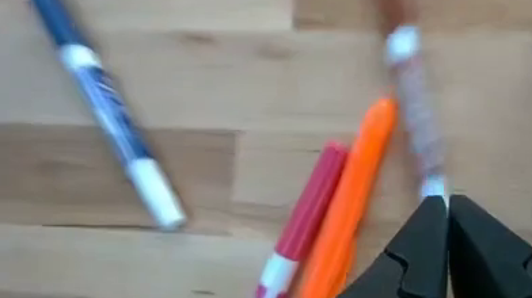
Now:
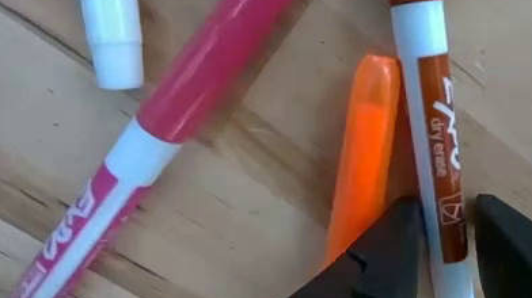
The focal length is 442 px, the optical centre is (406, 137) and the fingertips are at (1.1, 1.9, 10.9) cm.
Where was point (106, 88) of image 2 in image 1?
[166, 228]
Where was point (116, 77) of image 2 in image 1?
[170, 219]
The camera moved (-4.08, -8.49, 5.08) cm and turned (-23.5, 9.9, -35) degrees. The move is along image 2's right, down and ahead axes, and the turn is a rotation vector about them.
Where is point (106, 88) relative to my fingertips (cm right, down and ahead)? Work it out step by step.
In image 1: (166, 228)
Lens distortion: small
Without the rotation = (166, 228) rotated by (23.5, -9.9, 35) degrees = (85, -160)
Parallax in y = -160 − 88 = -248 px
Pixels from centre = -160 − 137 = -297 px
Depth = (focal length × move down − pixels from centre × move ahead) ÷ parallax = (442 × (-8.49) − (-297) × 5.08) ÷ (-248) = (-3752.58 − (-1508.76)) ÷ (-248) = -2243.82 ÷ (-248) = 9.0 cm
Right of the camera = (x − centre x) × depth ÷ focal length = (106 − 406) × 9.0 ÷ 442 = -6.1 cm
Down from the camera = (y − centre y) × depth ÷ focal length = (88 − 137) × 9.0 ÷ 442 = -1.0 cm
From the fingertips = (right, down, depth) − fingertips = (-6.1, -1.0, 9.0) − (1.1, 1.9, 10.9) = (-7.2, -2.9, -1.9) cm
Would closing now pinch that exact spot? no
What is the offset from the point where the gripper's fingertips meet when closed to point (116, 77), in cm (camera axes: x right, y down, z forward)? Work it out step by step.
In image 1: (170, 219)
Lens distortion: small
Without the rotation = (170, 219) rotated by (23.5, -9.9, 35) degrees = (94, -167)
Parallax in y = -167 − 77 = -244 px
Pixels from centre = -167 − 137 = -304 px
Depth = (focal length × move down − pixels from centre × move ahead) ÷ parallax = (442 × (-8.49) − (-304) × 5.08) ÷ (-244) = (-3752.58 − (-1544.32)) ÷ (-244) = -2208.26 ÷ (-244) = 9.1 cm
Right of the camera = (x − centre x) × depth ÷ focal length = (116 − 406) × 9.1 ÷ 442 = -6.0 cm
Down from the camera = (y − centre y) × depth ÷ focal length = (77 − 137) × 9.1 ÷ 442 = -1.2 cm
From the fingertips = (right, down, depth) − fingertips = (-6.0, -1.2, 9.1) − (1.1, 1.9, 10.9) = (-7.1, -3.1, -1.8) cm
Would closing now pinch that exact spot? no
